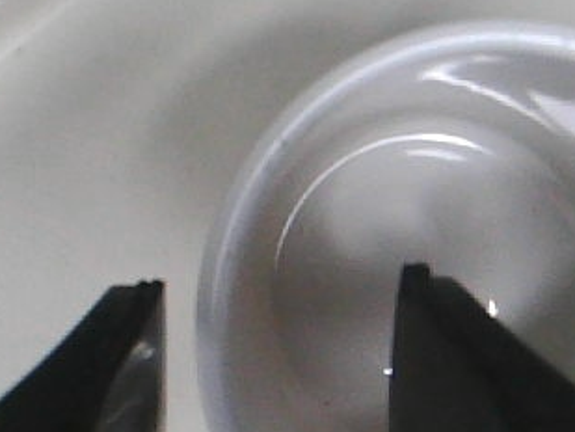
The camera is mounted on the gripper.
Prompt: What's the depth of the plate at (13, 149) in this frame?
A: 22.4 centimeters
B: 45.2 centimeters
Response: A

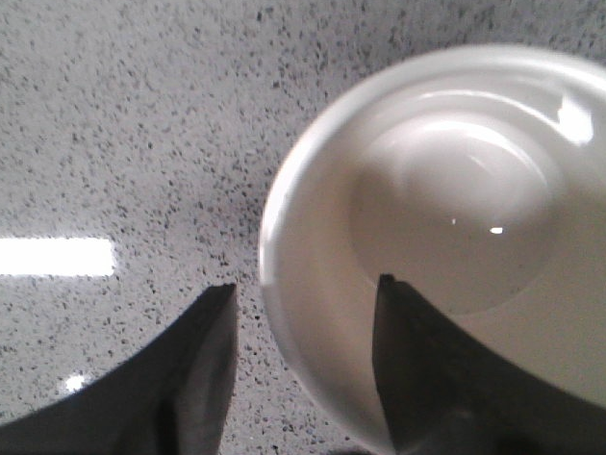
Prompt: What's the depth of the mug at (446, 216) in this frame?
A: 37.1 centimeters
B: 8.9 centimeters
C: 18.2 centimeters
D: 75.7 centimeters
Response: C

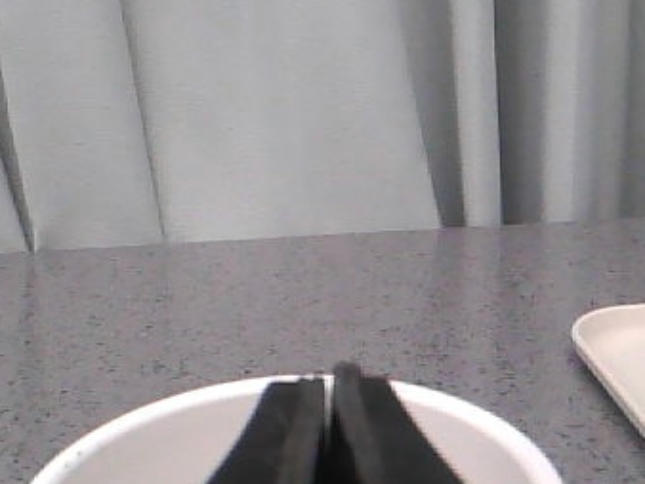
Prompt: What's the depth of the point at (457, 159) in this frame?
A: 38.6 centimeters
B: 65.3 centimeters
C: 110.3 centimeters
D: 22.8 centimeters
Response: B

